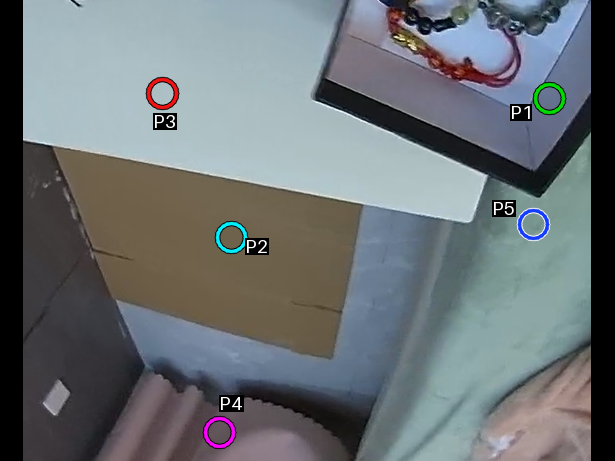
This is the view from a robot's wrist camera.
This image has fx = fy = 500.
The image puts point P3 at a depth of 27.2 centimetres.
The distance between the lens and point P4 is 145.1 centimetres.
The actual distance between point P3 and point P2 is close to 80.9 centimetres.
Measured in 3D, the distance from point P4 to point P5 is 138.4 centimetres.
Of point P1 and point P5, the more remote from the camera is point P5.
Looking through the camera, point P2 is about 107.1 centimetres away.
